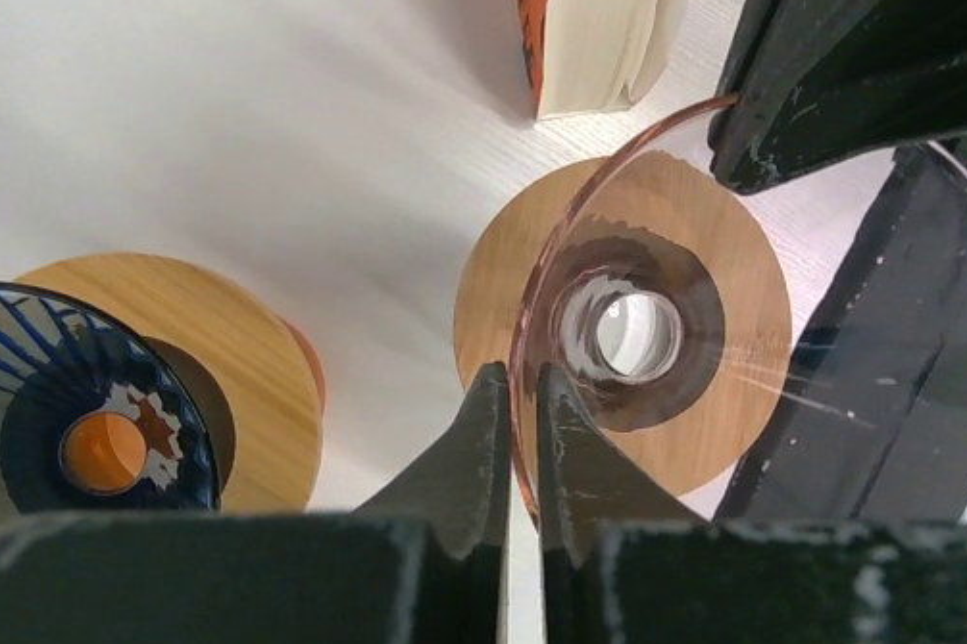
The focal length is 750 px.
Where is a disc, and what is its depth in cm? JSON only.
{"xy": [179, 304], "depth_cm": 23.8}
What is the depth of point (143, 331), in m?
0.236
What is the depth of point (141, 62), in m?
0.369
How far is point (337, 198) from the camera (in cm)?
38.4
